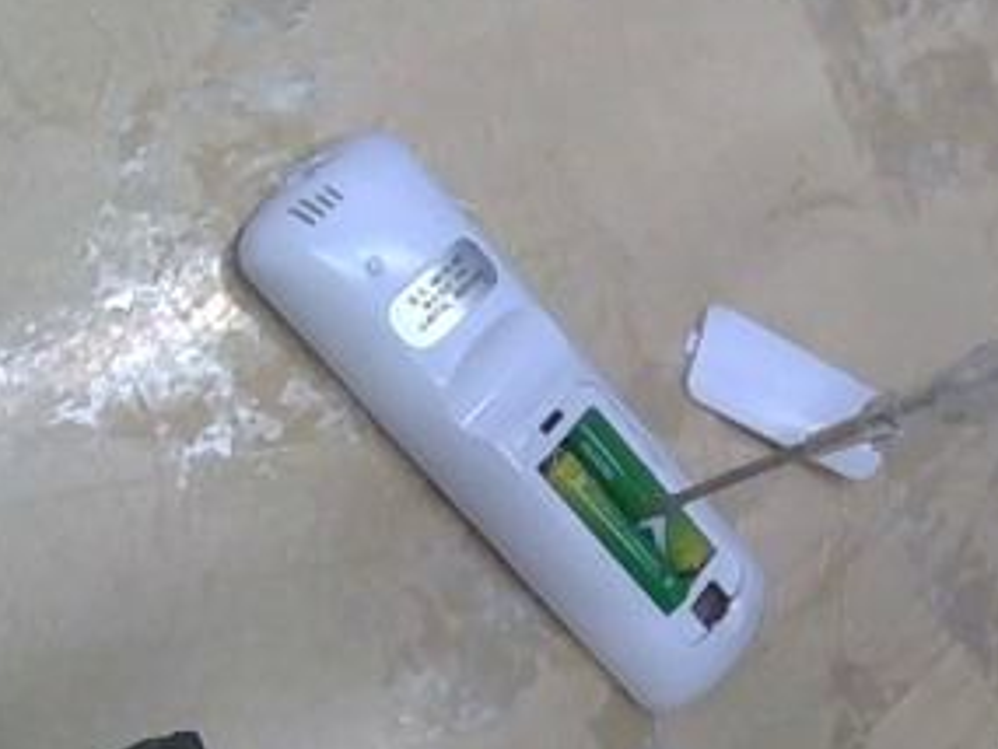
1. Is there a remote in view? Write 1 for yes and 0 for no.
1
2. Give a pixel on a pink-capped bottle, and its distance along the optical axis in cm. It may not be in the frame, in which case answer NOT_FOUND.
NOT_FOUND
